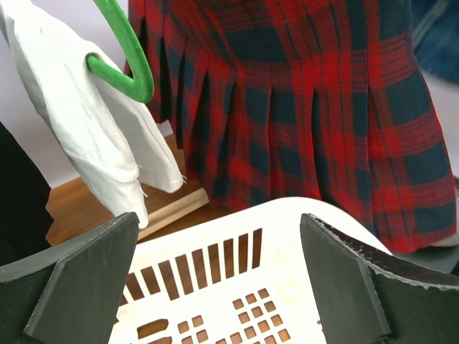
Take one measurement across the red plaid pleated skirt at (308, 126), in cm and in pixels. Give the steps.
True span ~ 37.8 cm
Opposite edges: (171, 126), (440, 126)
Span in pixels = 440 - 171 = 269 px
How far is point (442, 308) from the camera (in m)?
0.050
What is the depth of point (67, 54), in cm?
22.2
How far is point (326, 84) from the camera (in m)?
0.314
